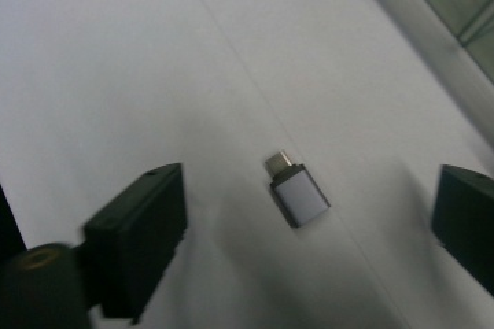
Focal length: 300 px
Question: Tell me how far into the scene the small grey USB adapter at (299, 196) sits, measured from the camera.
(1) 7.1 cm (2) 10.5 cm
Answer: (2) 10.5 cm

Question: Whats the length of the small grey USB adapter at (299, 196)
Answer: 2.7 cm

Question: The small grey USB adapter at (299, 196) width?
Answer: 1.4 cm

